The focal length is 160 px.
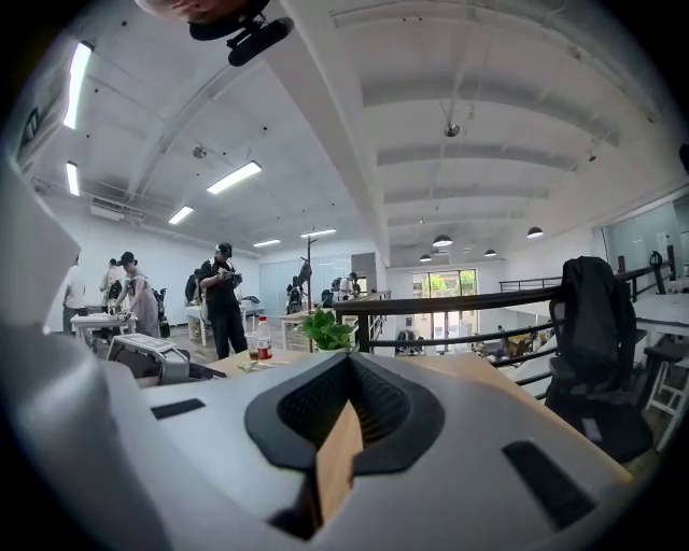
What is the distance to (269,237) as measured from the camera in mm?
6081

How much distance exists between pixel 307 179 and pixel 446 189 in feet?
11.564

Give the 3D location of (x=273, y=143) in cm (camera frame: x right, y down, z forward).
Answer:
(-129.2, -224.9, 221.5)

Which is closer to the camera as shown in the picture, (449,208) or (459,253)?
(449,208)

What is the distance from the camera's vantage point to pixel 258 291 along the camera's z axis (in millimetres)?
6119

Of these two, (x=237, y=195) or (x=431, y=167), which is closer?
(x=431, y=167)

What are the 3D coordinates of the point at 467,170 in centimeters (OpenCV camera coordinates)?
(266.1, -232.7, 280.9)

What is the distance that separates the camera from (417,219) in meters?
5.008

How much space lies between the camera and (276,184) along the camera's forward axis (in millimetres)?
3387

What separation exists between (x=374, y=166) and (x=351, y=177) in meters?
1.953

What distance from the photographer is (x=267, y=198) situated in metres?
3.899

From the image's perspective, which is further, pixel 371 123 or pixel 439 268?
pixel 439 268

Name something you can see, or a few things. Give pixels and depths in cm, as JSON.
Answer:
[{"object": "black railing", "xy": [452, 305], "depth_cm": 73.6}]

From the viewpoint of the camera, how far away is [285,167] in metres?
2.876

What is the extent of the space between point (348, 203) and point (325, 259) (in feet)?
7.131

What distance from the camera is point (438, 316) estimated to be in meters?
6.650

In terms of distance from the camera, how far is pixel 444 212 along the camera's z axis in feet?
15.064

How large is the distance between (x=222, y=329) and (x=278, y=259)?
476.1cm
